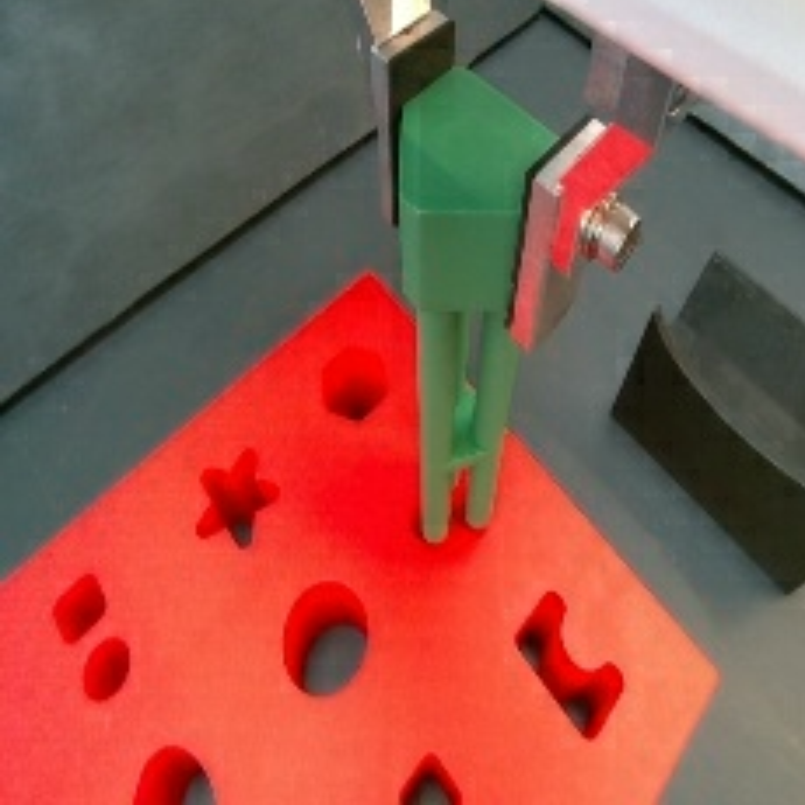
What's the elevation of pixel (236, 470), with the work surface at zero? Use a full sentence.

Pixel (236, 470) is 4.5 cm above the work surface.

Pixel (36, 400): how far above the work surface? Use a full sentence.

Pixel (36, 400) is 0.0 cm above the work surface.

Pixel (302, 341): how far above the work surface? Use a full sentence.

Relative to the work surface, the height of pixel (302, 341) is 5.0 cm.

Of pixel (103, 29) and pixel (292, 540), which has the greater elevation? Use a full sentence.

Of pixel (103, 29) and pixel (292, 540), pixel (103, 29) is higher.

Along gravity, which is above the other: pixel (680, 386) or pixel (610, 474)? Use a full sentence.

The one that's higher is pixel (680, 386).

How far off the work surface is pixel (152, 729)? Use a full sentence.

Measured up from the work surface, pixel (152, 729) is at 5.0 cm.

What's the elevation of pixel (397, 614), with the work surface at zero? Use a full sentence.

Measured up from the work surface, pixel (397, 614) is at 4.9 cm.

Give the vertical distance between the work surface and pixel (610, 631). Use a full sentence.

Measured up from the work surface, pixel (610, 631) is at 4.9 cm.

